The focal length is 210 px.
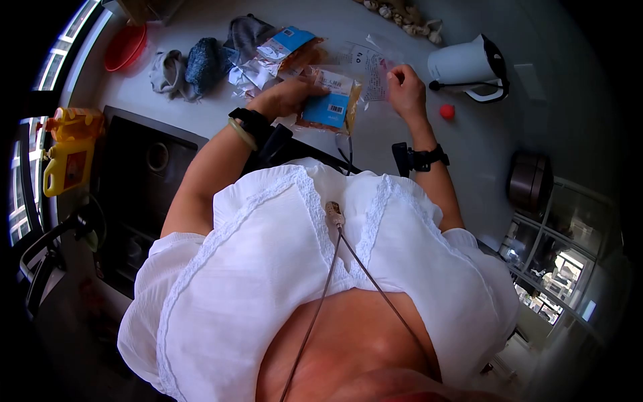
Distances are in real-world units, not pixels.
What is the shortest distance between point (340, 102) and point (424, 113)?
0.157 m

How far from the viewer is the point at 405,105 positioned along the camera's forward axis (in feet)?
0.998

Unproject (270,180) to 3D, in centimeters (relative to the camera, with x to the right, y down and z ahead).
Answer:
(-5.0, -2.6, 19.2)

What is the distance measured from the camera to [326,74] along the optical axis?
0.350 m

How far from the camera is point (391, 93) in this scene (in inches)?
12.42

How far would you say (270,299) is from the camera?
5.04 inches

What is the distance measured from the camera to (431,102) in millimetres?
538

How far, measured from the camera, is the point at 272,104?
298 millimetres

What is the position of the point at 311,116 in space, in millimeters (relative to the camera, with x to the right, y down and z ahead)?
(-21, -171, 361)

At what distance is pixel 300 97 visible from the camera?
0.321 m

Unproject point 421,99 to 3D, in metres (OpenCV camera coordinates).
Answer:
(0.175, -0.193, 0.297)

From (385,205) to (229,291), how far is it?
0.512 ft

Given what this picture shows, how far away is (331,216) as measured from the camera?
20.3 centimetres

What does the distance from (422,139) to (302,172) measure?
0.811ft

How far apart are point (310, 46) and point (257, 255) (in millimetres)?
449

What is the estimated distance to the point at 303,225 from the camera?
0.172 m

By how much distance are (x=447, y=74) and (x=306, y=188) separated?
602 millimetres

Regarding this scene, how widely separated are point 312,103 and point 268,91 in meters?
0.101
